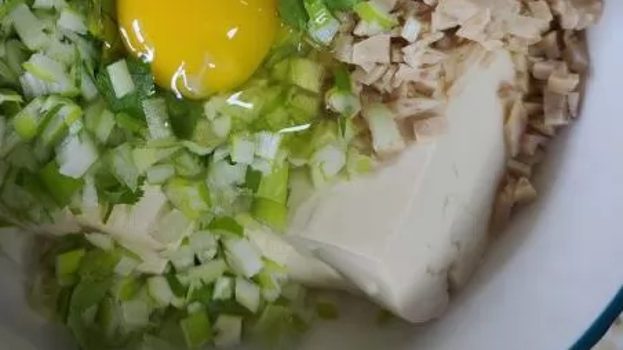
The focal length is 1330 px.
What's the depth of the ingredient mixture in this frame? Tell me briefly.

The ingredient mixture is at a depth of 310 millimeters.

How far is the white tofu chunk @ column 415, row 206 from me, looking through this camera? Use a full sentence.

In this image, the depth of the white tofu chunk @ column 415, row 206 is roughly 300 millimeters.

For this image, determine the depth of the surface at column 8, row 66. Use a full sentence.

From the viewpoint of this photo, the surface at column 8, row 66 is 315 millimeters away.

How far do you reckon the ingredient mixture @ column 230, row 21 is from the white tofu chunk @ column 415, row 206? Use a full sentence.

The Euclidean distance from the ingredient mixture @ column 230, row 21 to the white tofu chunk @ column 415, row 206 measures 60 millimeters.

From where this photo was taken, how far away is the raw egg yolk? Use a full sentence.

The raw egg yolk has a depth from the camera of 309 millimeters.

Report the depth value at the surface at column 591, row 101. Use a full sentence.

The distance from the camera to the surface at column 591, row 101 is 308 millimeters.

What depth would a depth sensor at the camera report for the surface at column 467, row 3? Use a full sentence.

The surface at column 467, row 3 is at a depth of 299 millimeters.

